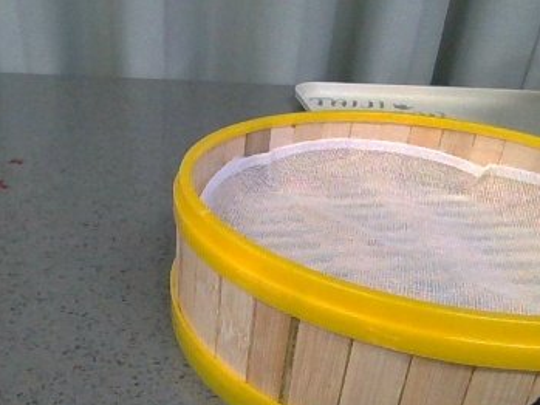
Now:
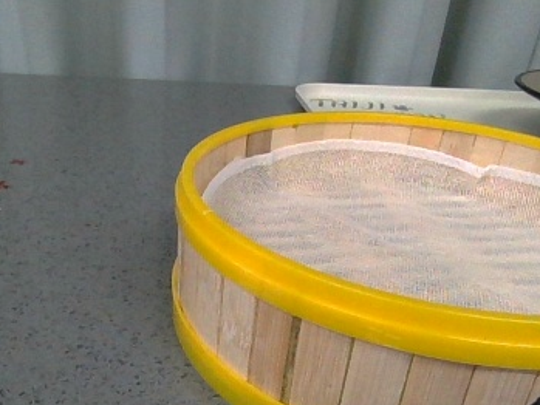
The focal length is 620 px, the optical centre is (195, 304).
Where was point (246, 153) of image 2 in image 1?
[245, 153]
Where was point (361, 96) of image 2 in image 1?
[360, 95]
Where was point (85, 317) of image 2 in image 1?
[83, 318]
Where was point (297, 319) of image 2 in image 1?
[296, 319]
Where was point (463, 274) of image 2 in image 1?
[462, 274]
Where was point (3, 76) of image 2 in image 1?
[2, 75]
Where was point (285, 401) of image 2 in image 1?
[284, 402]
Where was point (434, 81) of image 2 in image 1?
[433, 80]
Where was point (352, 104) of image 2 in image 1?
[351, 103]
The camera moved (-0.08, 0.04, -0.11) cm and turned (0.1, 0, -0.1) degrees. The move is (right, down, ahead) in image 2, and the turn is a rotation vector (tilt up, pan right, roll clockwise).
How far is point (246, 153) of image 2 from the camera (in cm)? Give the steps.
Same point in image 1: (245, 153)
Lens distortion: small
Corrected for the turn = (245, 153) rotated by (-0.1, 0, 0.1) degrees = (245, 154)
Disparity in x = 245 - 246 = -1 px, too small to triangulate
Depth ≈ 32.5 cm
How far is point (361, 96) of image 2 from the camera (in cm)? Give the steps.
Same point in image 1: (360, 95)
Lens distortion: small
Corrected for the turn = (360, 95) rotated by (-0.1, 0, 0.1) degrees = (360, 96)
Disparity in x = 360 - 361 = -1 px, too small to triangulate
Depth ≈ 65.7 cm
